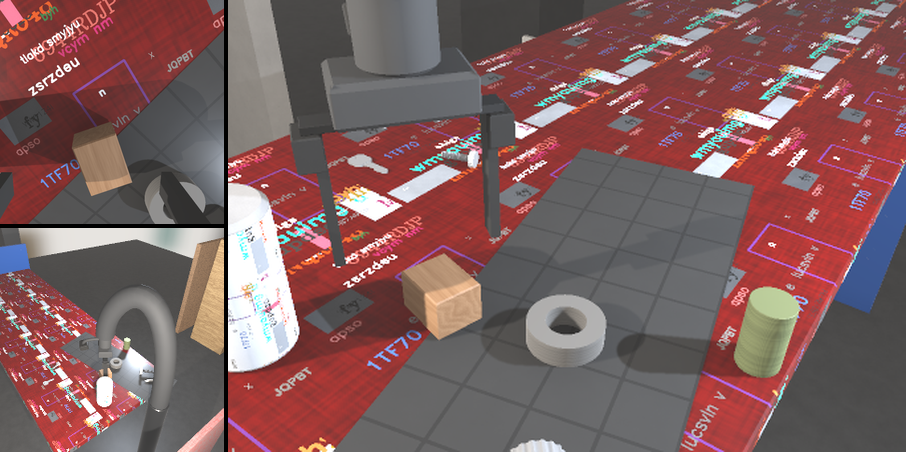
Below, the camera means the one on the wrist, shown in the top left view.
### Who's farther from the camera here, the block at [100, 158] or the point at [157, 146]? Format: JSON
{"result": "point at [157, 146]"}

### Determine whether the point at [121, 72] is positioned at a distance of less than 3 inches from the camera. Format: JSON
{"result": false}

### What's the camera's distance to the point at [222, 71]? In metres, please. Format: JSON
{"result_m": 0.209}

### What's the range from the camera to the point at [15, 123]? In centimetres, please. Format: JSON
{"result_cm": 19.7}

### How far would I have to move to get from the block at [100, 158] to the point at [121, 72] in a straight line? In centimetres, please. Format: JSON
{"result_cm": 8.4}

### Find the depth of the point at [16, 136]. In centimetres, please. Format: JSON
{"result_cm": 20.1}

